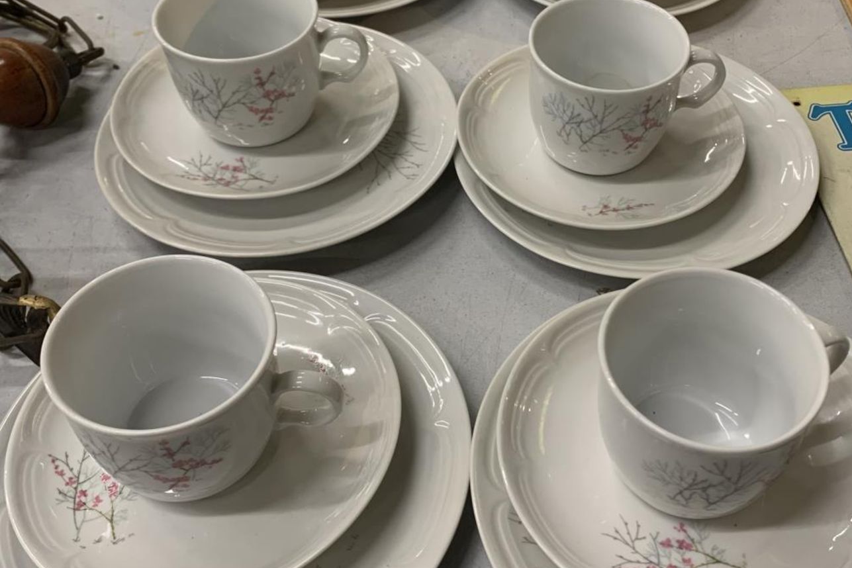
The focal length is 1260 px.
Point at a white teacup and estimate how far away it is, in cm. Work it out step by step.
Pixel: (175, 375)
Edges: (49, 330), (324, 421)
Size in the image = √((324 - 49)² + (421 - 330)²) = 290 px
Actual size ≈ 11.3 cm
Distance from the camera = focal length × actual size / size in the image = 1260 × 11.3 / 290 = 49.1 cm
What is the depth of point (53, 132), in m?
0.63
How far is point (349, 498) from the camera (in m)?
0.47
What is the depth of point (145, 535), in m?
0.47
